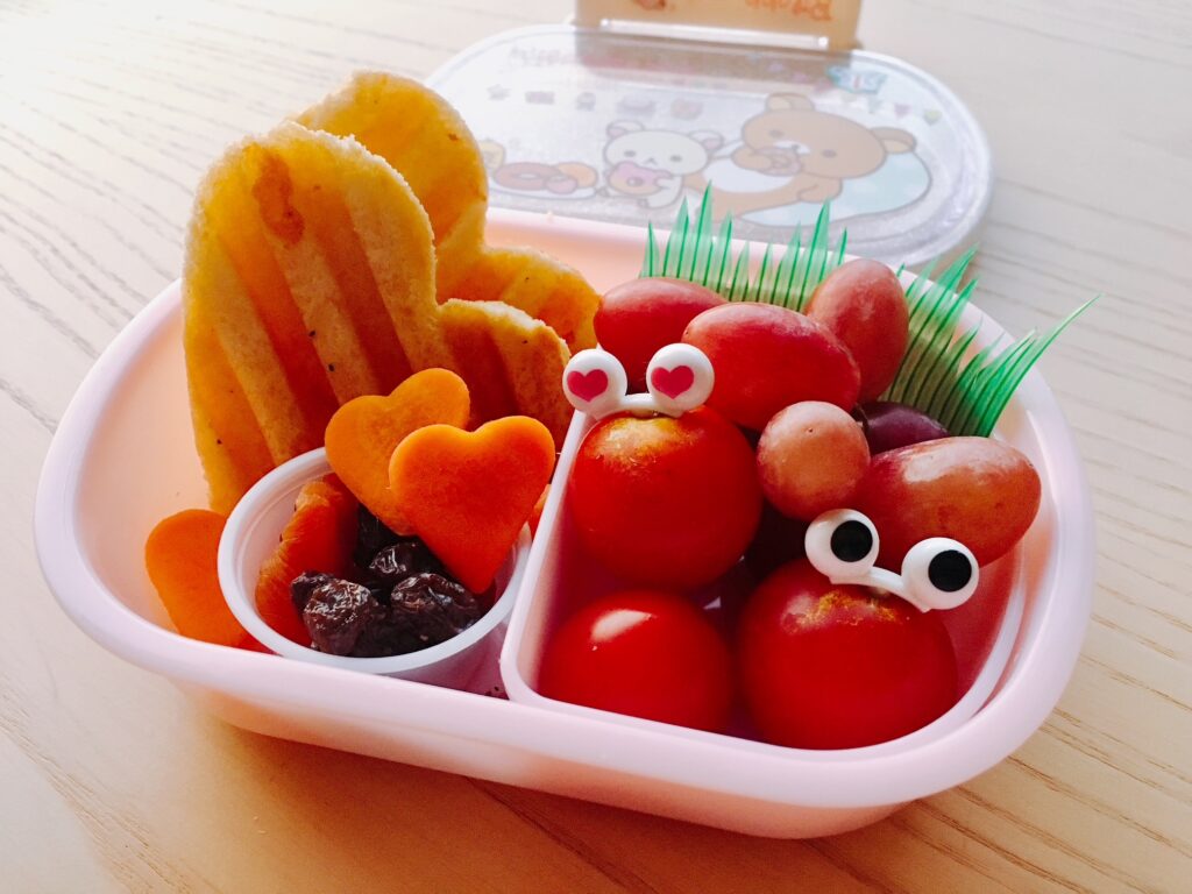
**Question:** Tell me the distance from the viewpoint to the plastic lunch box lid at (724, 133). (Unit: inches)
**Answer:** 13.4

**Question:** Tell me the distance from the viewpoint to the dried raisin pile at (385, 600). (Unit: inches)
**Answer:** 8.7

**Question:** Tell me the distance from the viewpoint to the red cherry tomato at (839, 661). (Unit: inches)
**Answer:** 8.0

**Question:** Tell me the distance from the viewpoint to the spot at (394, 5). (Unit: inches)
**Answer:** 16.0

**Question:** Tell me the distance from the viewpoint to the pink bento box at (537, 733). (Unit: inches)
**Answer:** 7.6

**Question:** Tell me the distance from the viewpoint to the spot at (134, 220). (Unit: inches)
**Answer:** 12.8

